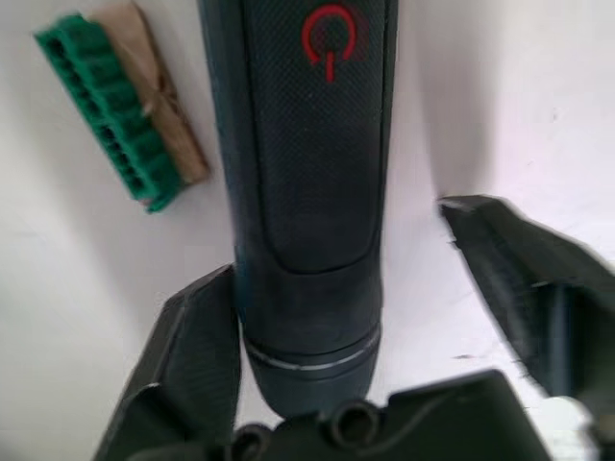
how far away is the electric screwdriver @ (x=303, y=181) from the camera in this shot about 7.5 centimeters
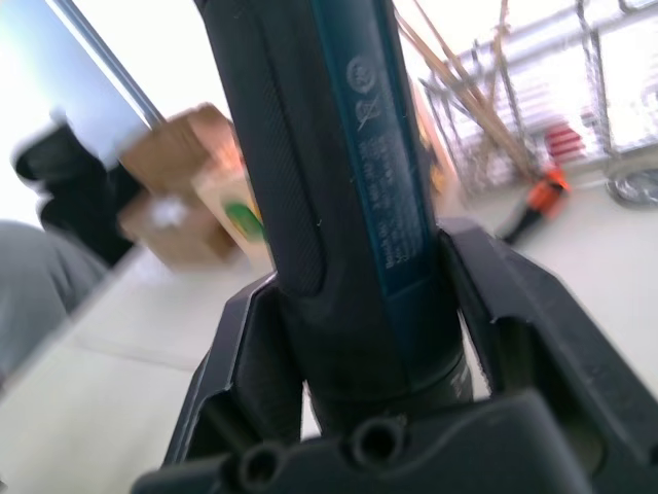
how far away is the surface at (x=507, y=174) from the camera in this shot about 38.1 centimeters
